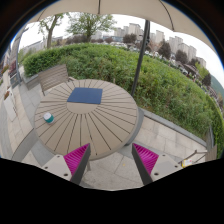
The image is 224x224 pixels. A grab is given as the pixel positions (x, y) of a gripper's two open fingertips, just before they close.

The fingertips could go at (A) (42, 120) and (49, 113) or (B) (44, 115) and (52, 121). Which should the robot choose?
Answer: A

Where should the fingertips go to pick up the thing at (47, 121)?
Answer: [[46, 123], [50, 113]]

